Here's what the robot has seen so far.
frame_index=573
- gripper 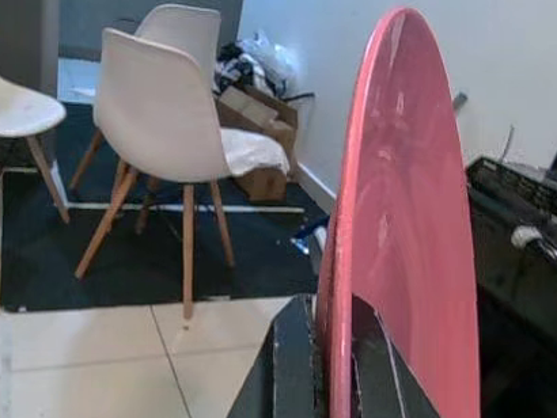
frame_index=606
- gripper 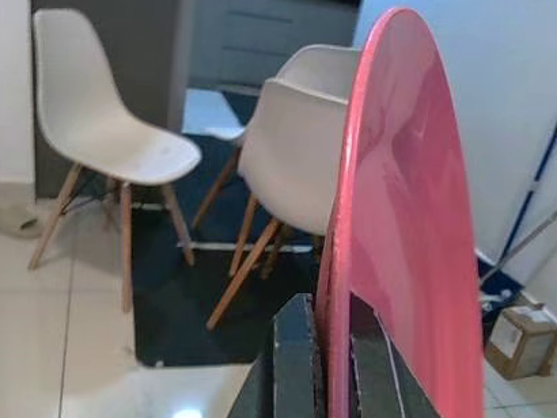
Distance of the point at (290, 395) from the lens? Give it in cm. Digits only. 7
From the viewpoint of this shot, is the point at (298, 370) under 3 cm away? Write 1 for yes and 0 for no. 0
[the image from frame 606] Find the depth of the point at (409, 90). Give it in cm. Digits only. 16
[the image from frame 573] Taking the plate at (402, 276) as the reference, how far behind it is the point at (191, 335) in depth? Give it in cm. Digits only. 110
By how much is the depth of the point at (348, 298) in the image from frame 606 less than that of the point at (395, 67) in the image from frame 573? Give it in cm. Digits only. 7
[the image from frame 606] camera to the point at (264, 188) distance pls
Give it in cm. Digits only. 122
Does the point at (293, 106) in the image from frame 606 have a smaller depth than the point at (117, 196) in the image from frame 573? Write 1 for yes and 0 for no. 1
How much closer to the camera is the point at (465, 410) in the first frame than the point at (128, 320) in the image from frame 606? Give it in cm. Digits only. 108
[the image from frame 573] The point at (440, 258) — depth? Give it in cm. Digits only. 20
